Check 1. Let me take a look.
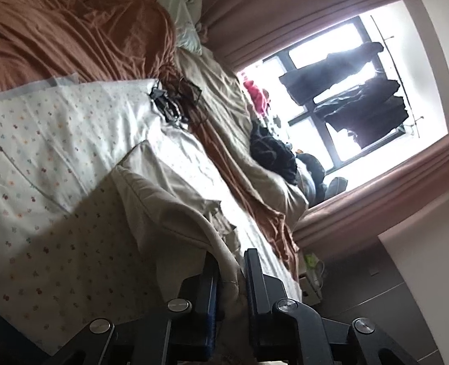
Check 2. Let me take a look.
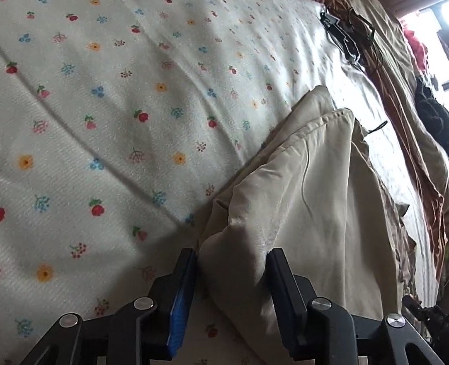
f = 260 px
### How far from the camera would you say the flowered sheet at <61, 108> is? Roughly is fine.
0.1 meters

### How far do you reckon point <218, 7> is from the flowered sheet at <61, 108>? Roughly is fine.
0.2 meters

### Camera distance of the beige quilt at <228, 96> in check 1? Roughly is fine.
1.5 meters

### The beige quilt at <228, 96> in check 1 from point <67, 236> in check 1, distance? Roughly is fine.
1.4 meters

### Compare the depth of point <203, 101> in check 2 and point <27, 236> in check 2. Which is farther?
Point <203, 101> in check 2

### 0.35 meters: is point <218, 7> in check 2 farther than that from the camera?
No

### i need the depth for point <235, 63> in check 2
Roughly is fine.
0.2 meters

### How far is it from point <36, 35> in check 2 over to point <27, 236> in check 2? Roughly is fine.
0.1 meters

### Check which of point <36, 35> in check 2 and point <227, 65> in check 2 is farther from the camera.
Point <227, 65> in check 2

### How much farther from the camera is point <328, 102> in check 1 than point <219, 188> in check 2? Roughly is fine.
2.2 meters

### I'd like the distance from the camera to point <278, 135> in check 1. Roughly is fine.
2.2 meters

